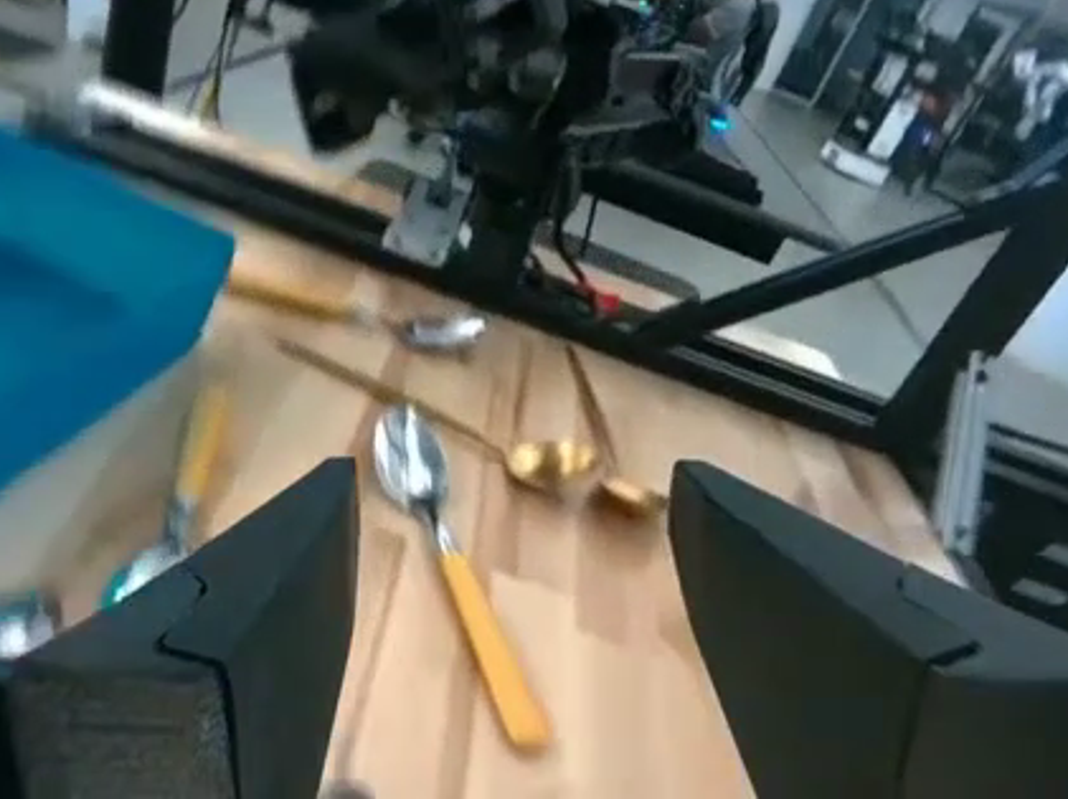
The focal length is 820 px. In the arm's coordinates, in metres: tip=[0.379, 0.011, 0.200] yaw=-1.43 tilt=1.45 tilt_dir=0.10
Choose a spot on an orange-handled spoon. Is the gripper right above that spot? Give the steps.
Orange-handled spoon: pixel (462, 584)
Going straight down, the gripper lands: below the image
Gap right in the image ≈ 0.062 m
Gap up in the image ≈ 0.199 m
Image right, in the arm's axes = (cos(yaw), sin(yaw)) = (cos(-1.43), sin(-1.43)) = (0.140, -0.990)
Image up, in the arm's axes = (-sin(yaw), cos(yaw)) = (0.990, 0.140)
Move = gap right × image right + gap up × image up = 0.062 × (0.140, -0.990) + 0.199 × (0.990, 0.140) = (0.206, -0.034) m
New position = tip + move = (0.379, 0.011) + (0.206, -0.034) = (0.585, -0.023) m
Distance to move = √(0.206² + (-0.034)²) = 0.209 m
Lined up (within 0.02 m)? 0.209 ≥ 0.02, so no
